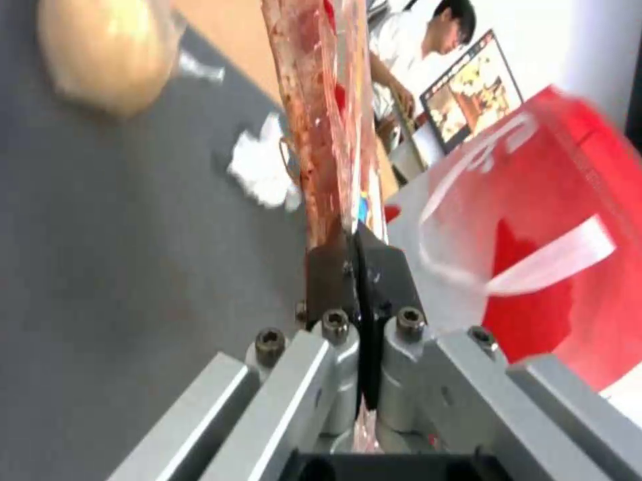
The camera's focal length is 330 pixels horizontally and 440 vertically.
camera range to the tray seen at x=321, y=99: 13 cm.
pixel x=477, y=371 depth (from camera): 7 cm.
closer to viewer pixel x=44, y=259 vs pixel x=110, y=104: Pixel x=44, y=259.
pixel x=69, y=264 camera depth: 17 cm.
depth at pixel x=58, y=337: 16 cm.
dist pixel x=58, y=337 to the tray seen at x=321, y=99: 15 cm.
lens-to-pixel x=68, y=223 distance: 18 cm.
